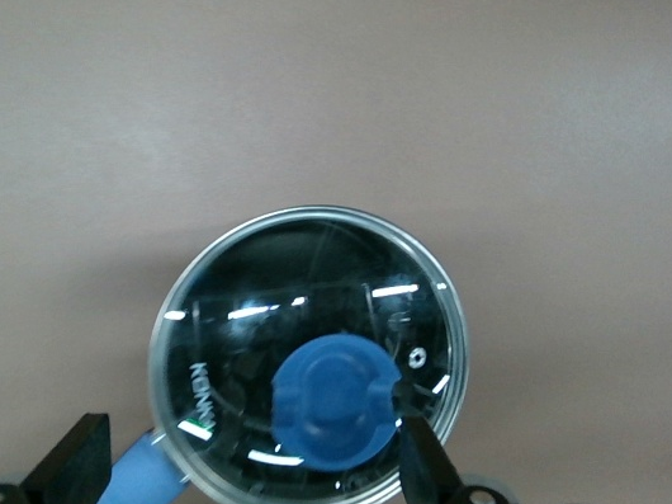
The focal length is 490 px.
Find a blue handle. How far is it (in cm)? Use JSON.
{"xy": [132, 500], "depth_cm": 25.5}
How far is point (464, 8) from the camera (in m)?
0.344
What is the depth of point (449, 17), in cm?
34.3
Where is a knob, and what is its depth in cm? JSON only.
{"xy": [335, 401], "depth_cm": 20.9}
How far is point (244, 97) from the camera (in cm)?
32.8
